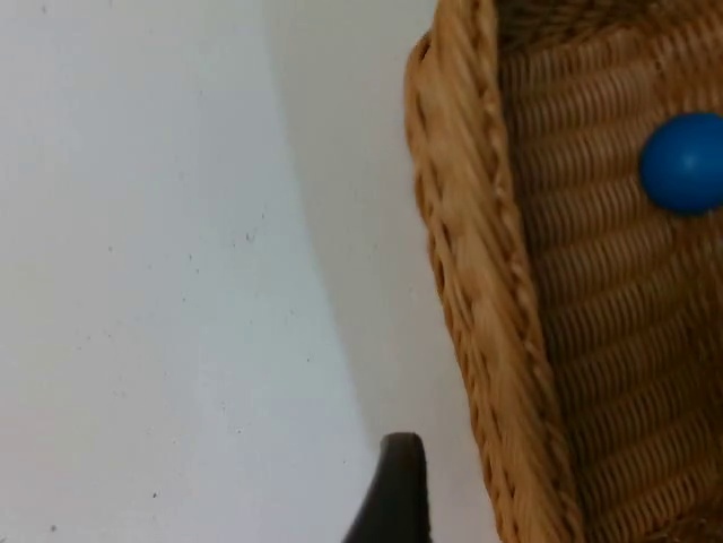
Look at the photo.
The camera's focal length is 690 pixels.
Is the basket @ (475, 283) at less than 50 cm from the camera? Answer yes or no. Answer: yes
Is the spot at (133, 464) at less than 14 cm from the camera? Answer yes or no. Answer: no
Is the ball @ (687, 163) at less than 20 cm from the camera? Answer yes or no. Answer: no
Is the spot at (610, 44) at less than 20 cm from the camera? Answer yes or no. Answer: no
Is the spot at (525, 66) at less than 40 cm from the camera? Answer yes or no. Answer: yes
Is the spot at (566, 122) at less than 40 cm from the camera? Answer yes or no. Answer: yes
